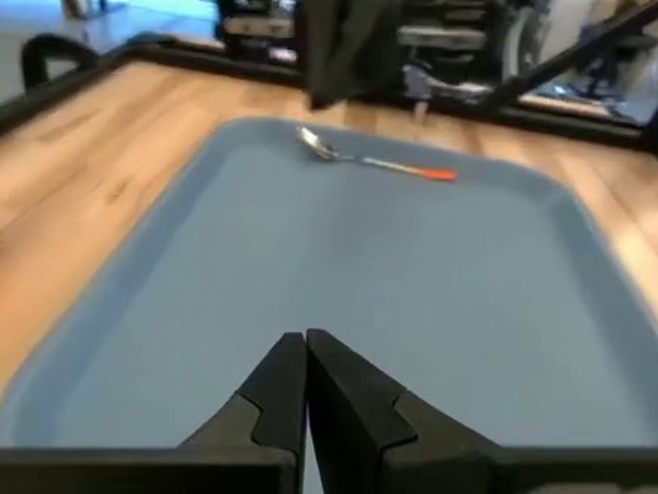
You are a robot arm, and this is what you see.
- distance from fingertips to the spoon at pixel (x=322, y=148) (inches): 17
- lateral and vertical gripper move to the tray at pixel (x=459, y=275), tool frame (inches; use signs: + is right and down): 6, 3
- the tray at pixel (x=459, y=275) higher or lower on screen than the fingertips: higher
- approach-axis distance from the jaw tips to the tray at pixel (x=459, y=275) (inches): 10
